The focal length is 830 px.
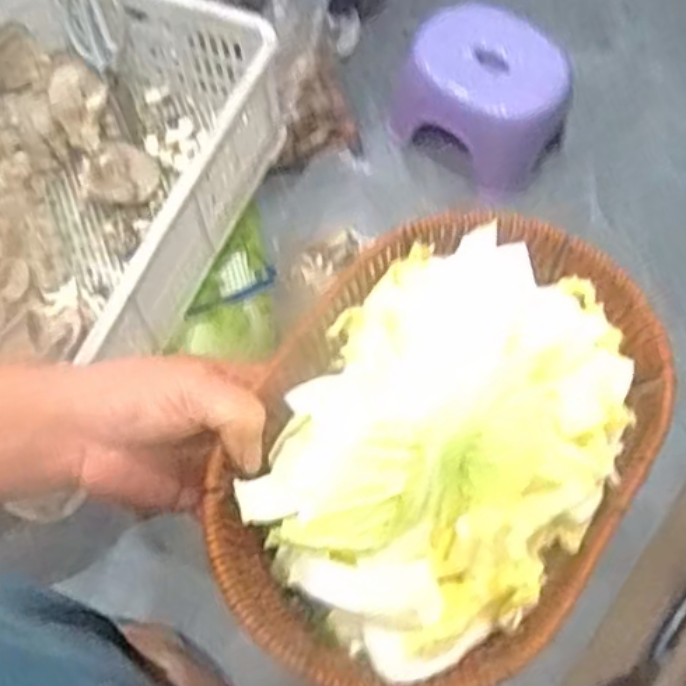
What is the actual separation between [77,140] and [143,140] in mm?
88

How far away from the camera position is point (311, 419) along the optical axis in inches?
15.61

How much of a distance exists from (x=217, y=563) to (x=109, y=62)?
879 mm

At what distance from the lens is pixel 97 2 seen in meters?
1.036

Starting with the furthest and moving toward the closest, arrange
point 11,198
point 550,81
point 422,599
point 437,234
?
point 550,81 > point 11,198 > point 437,234 > point 422,599

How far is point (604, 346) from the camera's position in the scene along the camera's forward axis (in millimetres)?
382

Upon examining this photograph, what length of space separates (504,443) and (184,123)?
88.6cm

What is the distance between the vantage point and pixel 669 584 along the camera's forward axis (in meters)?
1.103

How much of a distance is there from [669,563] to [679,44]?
3.450 ft

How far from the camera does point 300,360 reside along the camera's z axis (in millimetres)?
396

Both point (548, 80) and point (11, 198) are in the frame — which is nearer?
point (11, 198)

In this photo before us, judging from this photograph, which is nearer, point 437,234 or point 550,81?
point 437,234

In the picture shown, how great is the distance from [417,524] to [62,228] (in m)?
0.827

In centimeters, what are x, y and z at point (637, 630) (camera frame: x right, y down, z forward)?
(38.6, 37.7, 109.4)

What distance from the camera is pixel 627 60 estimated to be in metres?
1.597

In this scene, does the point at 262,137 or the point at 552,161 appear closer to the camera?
the point at 262,137

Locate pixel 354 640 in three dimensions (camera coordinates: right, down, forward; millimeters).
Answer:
(5, 126, 353)

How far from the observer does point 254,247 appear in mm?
1117

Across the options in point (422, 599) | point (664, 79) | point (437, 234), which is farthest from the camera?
point (664, 79)

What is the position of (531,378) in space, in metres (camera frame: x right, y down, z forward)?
(0.086, 0.016, 0.378)

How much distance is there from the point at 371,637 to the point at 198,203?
0.720 m

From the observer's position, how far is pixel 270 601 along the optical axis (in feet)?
1.163

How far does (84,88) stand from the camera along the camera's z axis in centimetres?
106.4
